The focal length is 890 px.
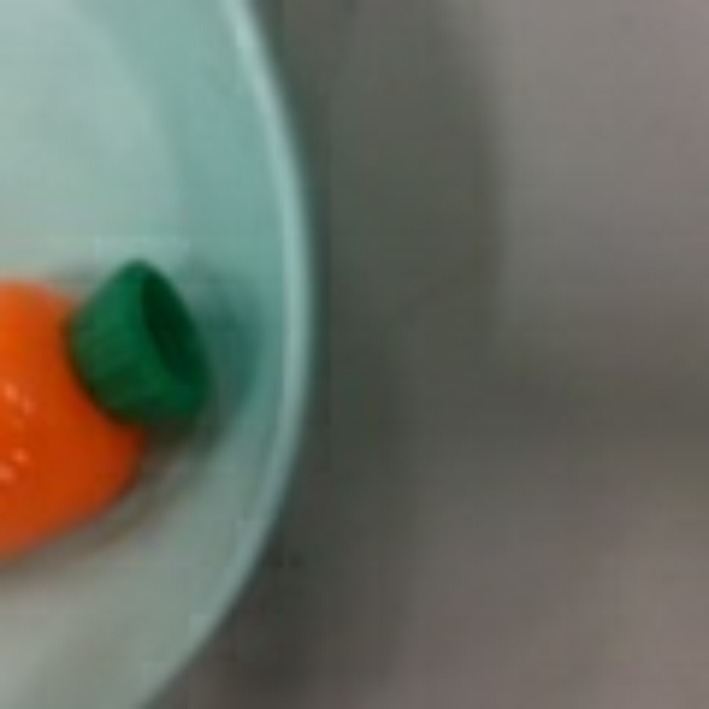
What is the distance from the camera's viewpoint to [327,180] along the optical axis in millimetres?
122

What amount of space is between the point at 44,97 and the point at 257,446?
0.057m

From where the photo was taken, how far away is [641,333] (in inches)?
4.84

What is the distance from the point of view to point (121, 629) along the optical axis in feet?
0.364

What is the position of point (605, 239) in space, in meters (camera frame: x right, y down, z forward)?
(0.031, -0.019, 0.121)

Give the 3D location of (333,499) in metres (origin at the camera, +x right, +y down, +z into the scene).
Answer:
(-0.007, 0.017, 0.131)

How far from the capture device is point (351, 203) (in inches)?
4.81

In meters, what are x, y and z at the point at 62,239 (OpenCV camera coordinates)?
(-0.045, -0.020, 0.127)

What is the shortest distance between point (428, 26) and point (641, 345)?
5.1 cm

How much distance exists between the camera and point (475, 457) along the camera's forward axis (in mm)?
128

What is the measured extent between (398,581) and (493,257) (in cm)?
5.0

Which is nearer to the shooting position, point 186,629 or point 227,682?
point 186,629

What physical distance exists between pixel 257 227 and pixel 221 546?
0.134 feet

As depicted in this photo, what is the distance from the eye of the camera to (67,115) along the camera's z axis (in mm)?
126

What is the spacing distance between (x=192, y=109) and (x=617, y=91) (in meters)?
0.056

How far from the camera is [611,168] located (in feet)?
0.392

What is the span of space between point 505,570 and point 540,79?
0.224 feet

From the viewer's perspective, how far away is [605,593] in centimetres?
12.9

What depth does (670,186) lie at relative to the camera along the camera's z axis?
11.9 cm
